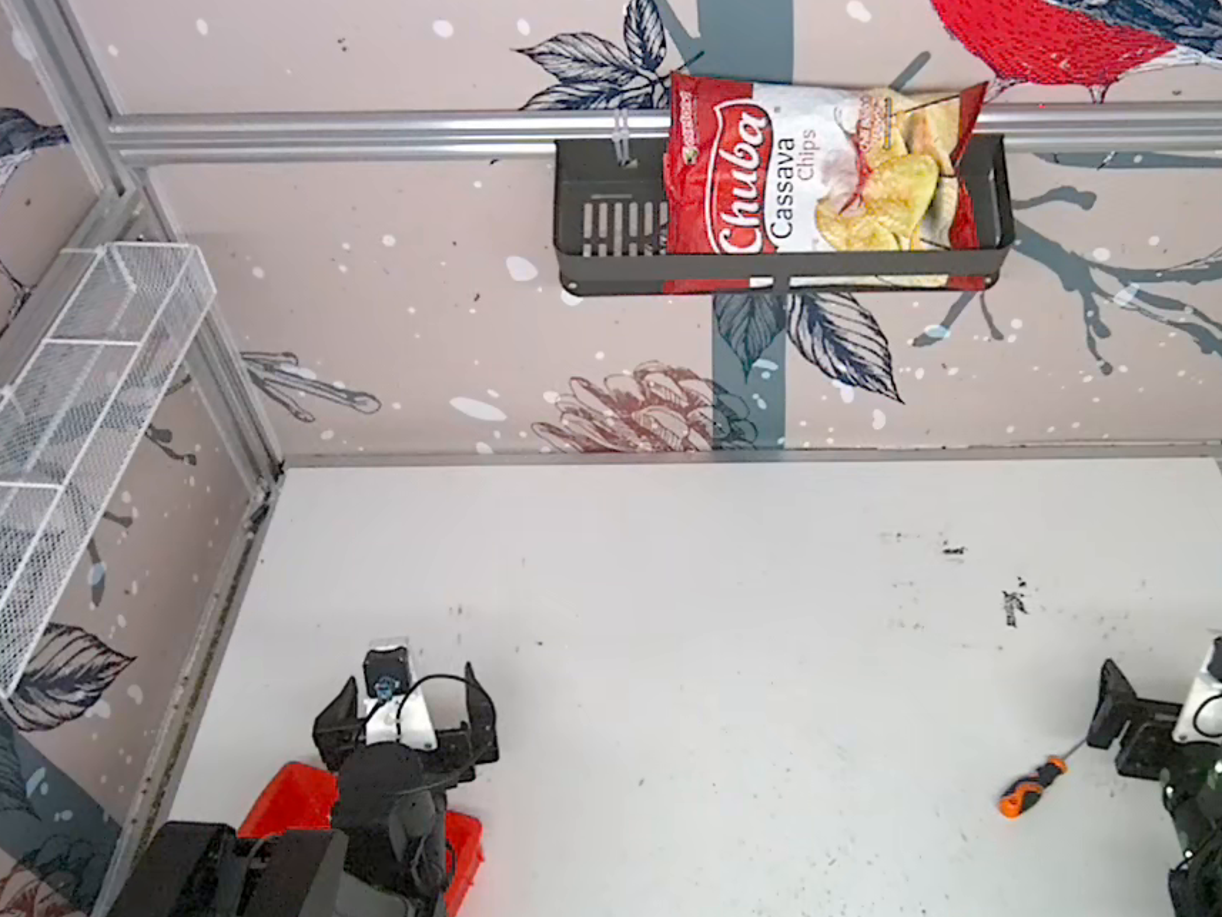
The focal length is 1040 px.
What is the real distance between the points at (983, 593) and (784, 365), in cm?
34.4
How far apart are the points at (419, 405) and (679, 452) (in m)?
0.313
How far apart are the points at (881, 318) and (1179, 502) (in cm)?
44.0
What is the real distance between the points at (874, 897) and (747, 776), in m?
0.155
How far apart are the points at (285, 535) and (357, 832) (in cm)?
57.6
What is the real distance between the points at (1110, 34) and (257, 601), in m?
1.005
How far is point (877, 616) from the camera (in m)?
1.095
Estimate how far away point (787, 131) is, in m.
0.869
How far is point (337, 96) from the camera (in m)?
0.918
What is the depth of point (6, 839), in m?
0.831
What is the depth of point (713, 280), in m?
0.919
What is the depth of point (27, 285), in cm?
86.8
